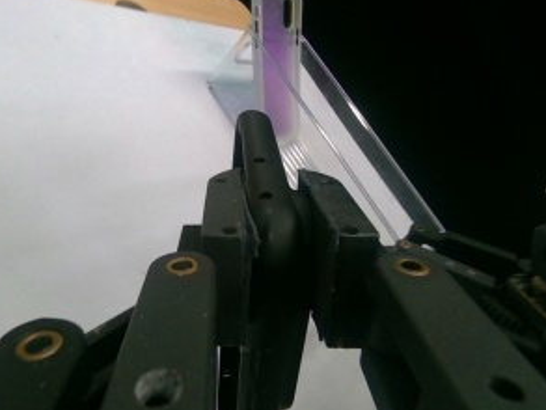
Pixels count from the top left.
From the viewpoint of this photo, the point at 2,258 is 19 centimetres away.
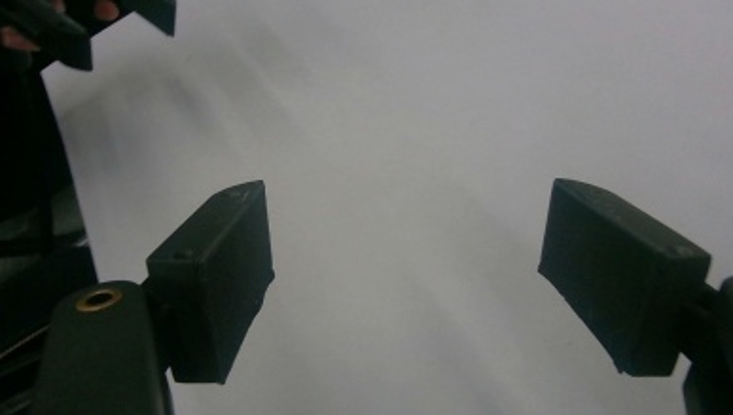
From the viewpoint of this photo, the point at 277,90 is 32 centimetres away.
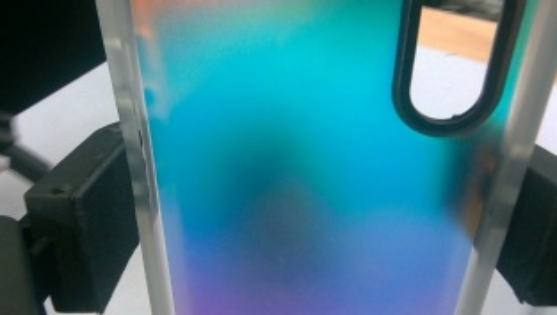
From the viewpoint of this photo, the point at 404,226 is 8 centimetres away.
